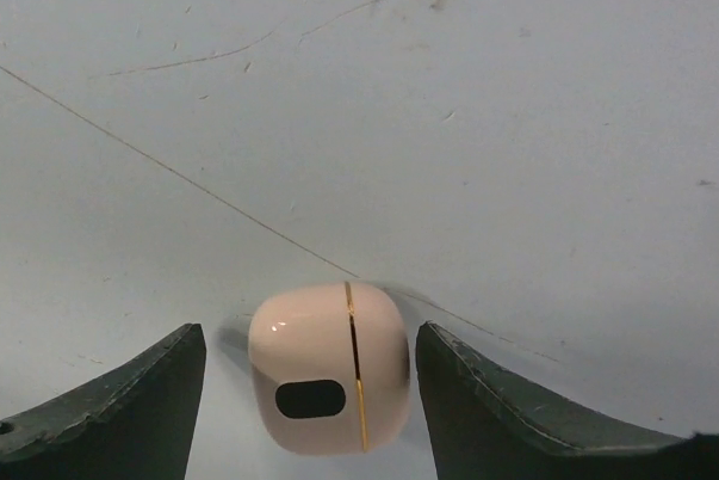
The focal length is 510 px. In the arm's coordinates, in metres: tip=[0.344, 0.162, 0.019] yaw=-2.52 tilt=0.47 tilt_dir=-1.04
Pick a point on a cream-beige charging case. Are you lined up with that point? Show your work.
Cream-beige charging case: at (328, 368)
Spot straight below the gripper: (308, 332)
Error right in the picture ≈ 0.005 m
Error up in the picture ≈ -0.002 m
Picture right, in the arm's axes = (cos(yaw), sin(yaw)) = (cos(-2.52), sin(-2.52)) = (-0.813, -0.582)
Picture up, in the arm's axes = (-sin(yaw), cos(yaw)) = (0.582, -0.813)
Move = error right * picture right + error up * picture up = 0.005 * (-0.813, -0.582) + (-0.002) * (0.582, -0.813) = (-0.005, -0.001) m
New position = tip + move = (0.344, 0.162) + (-0.005, -0.001) = (0.339, 0.161) m
Length of the move = sqrt((-0.005)^2 + (-0.001)^2) = 0.005 m
Lined up (within 0.02 m)? 0.005 < 0.02, so yes
